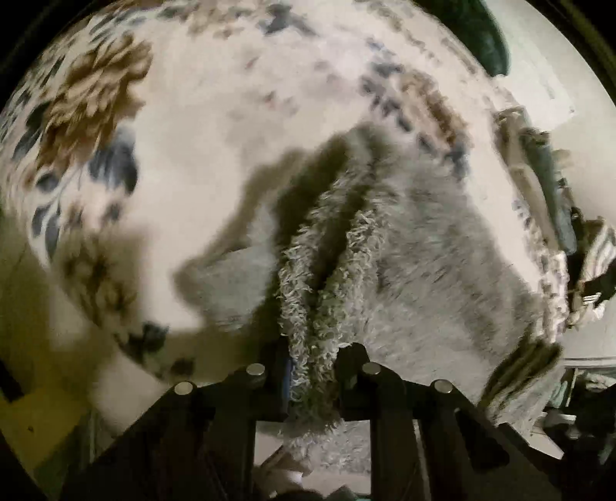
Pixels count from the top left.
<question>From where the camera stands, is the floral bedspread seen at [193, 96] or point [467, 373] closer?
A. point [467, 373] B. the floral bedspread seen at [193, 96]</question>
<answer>B</answer>
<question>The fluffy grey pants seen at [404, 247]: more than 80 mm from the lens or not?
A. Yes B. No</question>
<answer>A</answer>
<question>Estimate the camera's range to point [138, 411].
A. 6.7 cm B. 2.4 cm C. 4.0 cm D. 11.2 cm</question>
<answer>D</answer>
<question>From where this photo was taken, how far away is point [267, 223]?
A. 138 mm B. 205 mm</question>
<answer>A</answer>
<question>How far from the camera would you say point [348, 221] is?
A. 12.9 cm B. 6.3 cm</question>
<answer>A</answer>
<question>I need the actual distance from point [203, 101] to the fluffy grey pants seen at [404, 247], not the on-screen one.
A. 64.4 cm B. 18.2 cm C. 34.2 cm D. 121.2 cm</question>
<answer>B</answer>
